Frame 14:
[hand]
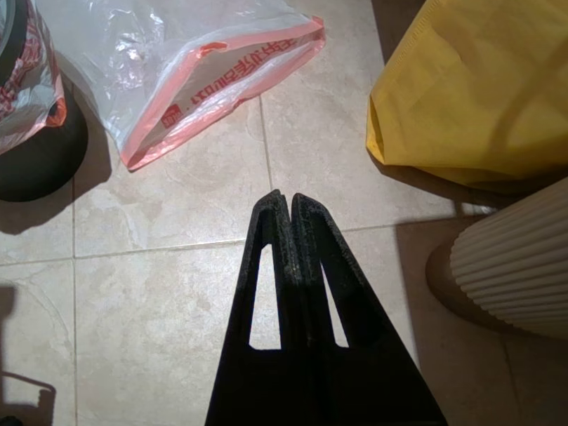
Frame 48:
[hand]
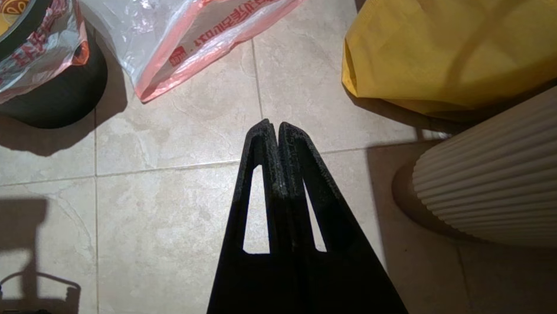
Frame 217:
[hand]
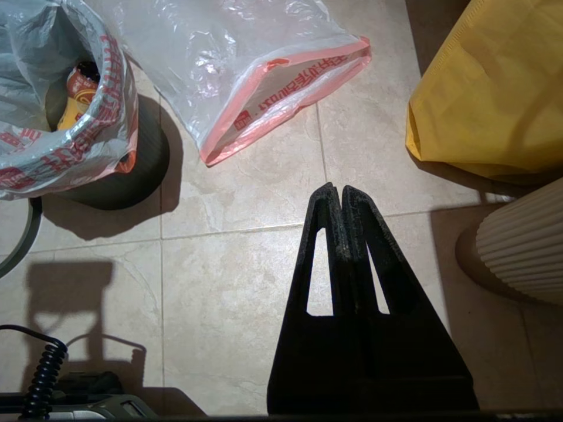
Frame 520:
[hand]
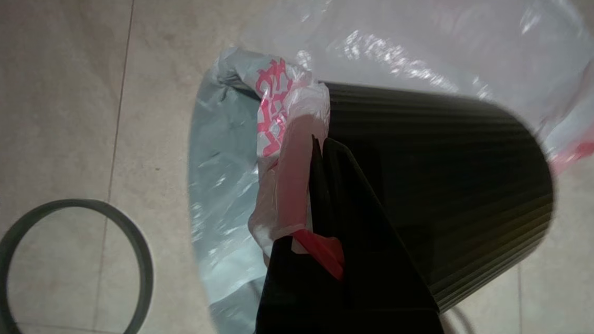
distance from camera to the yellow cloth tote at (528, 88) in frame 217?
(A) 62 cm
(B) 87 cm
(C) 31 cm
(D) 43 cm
D
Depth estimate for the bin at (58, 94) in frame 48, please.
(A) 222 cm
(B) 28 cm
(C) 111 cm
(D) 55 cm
D
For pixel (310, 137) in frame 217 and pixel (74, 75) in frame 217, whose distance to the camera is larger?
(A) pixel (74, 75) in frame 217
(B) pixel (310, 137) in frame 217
B
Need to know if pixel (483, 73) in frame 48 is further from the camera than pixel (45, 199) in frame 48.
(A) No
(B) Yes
A
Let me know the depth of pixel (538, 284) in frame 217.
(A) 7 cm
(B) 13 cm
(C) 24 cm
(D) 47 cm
D
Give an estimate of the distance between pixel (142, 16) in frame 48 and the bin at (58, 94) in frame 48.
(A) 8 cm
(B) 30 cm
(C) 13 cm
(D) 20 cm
D
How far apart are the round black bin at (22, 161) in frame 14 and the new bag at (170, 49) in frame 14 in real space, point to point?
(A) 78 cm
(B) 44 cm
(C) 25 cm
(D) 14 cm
C
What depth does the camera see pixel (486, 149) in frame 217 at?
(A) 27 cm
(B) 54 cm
B
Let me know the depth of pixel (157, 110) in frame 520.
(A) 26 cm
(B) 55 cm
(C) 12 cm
B
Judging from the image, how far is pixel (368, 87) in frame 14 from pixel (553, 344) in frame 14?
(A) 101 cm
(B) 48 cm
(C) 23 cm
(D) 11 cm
B
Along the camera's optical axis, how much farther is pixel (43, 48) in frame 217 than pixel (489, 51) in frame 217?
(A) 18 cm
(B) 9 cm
B
